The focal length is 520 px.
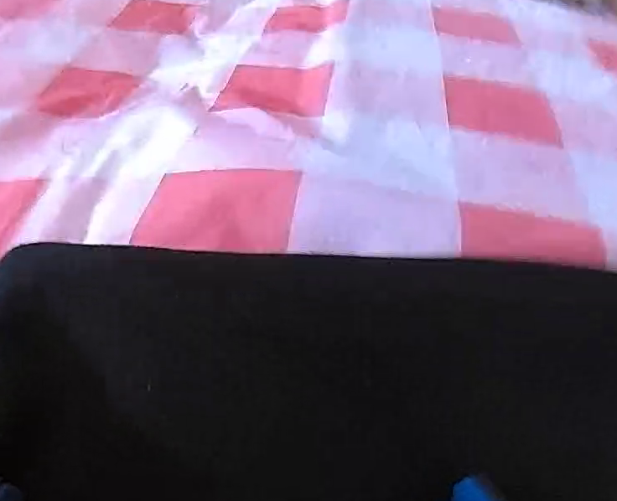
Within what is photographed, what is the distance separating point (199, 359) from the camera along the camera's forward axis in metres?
0.114

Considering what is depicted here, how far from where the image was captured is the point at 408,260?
139mm

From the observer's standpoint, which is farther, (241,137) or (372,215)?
(241,137)

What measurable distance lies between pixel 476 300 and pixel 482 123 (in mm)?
131

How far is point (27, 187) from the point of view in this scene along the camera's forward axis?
21.3 cm

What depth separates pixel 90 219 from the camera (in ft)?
0.637

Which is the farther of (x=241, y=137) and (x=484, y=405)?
(x=241, y=137)

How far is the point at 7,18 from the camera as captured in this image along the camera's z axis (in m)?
0.433

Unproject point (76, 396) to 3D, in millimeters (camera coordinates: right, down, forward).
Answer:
(-52, 32, 105)

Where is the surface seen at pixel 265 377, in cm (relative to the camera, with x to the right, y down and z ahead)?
(-1.0, 2.9, 11.4)

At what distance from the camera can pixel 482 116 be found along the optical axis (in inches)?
9.30

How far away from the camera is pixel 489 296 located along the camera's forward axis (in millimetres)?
132

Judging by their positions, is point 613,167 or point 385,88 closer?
point 613,167

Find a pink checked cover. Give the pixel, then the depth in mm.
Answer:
[324, 81], 260 mm

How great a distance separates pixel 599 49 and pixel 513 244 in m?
0.239

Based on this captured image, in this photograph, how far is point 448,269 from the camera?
13.6cm

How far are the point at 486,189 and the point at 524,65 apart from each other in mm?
134

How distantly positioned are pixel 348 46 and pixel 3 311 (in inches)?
9.57
